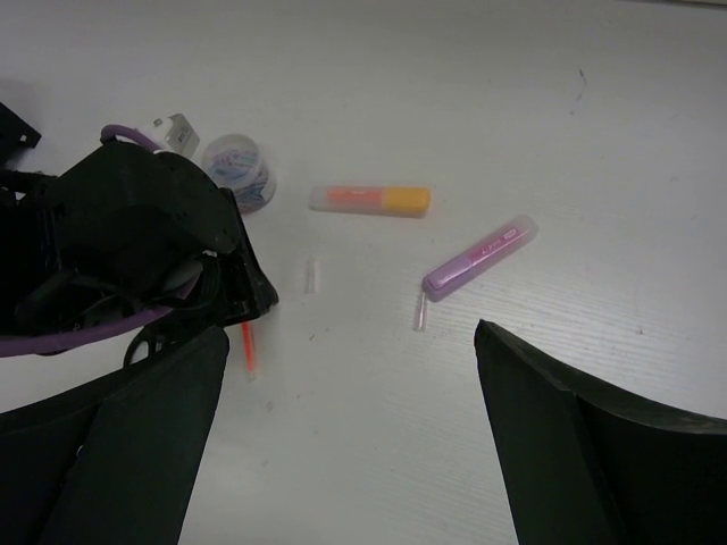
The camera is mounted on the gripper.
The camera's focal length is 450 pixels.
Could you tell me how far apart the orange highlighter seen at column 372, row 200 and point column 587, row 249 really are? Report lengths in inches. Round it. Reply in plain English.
The actual distance between the orange highlighter seen at column 372, row 200 and point column 587, row 249 is close to 8 inches.

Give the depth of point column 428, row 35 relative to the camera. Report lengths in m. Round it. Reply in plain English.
Seen from the camera, point column 428, row 35 lies at a depth of 0.52 metres.

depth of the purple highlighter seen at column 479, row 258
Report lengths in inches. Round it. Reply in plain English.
The estimated depth of the purple highlighter seen at column 479, row 258 from the camera is 16 inches.

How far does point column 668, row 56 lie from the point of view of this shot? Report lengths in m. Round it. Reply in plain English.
In this image, the depth of point column 668, row 56 is roughly 0.47 metres.

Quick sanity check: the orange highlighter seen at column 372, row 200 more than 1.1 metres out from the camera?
No

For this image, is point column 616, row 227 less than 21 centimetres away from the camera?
No

